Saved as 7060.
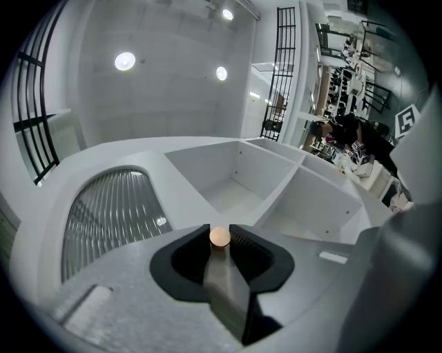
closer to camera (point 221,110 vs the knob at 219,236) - the knob at 219,236
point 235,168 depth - 61.0 cm
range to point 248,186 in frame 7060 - 57.5 cm
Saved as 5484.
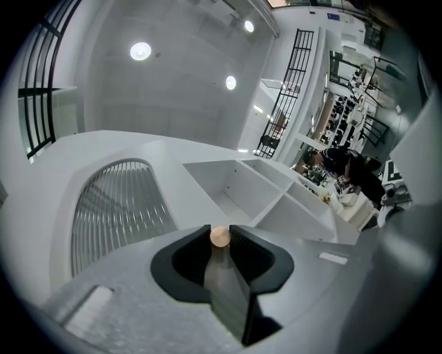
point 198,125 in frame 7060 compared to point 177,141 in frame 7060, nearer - point 177,141 in frame 7060
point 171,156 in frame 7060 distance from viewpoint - 34.1 cm
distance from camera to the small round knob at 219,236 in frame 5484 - 9.2 cm
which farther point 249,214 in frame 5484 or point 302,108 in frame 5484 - point 302,108 in frame 5484
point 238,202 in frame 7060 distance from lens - 49.0 cm
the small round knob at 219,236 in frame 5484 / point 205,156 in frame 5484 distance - 121.2 cm
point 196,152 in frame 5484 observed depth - 130.1 cm
